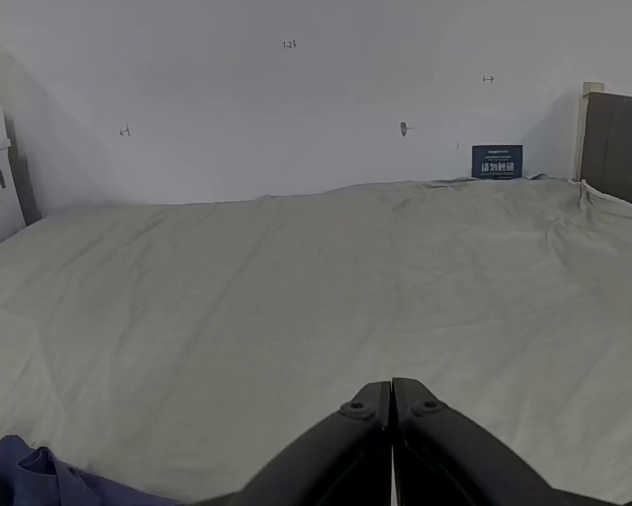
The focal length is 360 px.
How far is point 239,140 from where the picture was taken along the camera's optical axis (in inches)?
45.15

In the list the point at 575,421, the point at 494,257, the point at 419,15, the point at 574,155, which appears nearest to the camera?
the point at 575,421

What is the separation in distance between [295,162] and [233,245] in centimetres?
45.5

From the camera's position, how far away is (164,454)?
1.147 ft

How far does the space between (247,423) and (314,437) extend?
34.8 centimetres

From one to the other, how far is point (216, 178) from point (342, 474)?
123.3 cm

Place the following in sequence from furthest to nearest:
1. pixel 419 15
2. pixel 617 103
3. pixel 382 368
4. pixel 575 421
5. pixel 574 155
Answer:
pixel 574 155 → pixel 419 15 → pixel 617 103 → pixel 382 368 → pixel 575 421

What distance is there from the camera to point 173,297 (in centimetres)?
63.5

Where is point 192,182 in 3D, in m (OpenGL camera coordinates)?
(-0.442, 0.237, -1.235)

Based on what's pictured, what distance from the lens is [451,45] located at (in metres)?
0.919

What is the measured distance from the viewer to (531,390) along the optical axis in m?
0.341

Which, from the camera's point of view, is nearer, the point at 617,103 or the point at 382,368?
the point at 382,368

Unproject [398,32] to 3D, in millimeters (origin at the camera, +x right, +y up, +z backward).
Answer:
(218, 657, -931)

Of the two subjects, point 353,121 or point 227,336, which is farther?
point 353,121

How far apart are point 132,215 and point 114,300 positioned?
0.582m

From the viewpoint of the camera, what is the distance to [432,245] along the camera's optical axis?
685mm

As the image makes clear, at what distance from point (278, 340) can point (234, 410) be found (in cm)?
12.6

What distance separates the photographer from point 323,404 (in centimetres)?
39.2

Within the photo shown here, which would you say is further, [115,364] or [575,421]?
[115,364]

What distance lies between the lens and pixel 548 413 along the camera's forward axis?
30.9 cm

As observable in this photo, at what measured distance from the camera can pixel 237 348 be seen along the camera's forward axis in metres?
0.495

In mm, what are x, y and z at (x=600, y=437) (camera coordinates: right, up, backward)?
(276, -200, -261)

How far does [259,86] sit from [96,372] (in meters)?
0.918
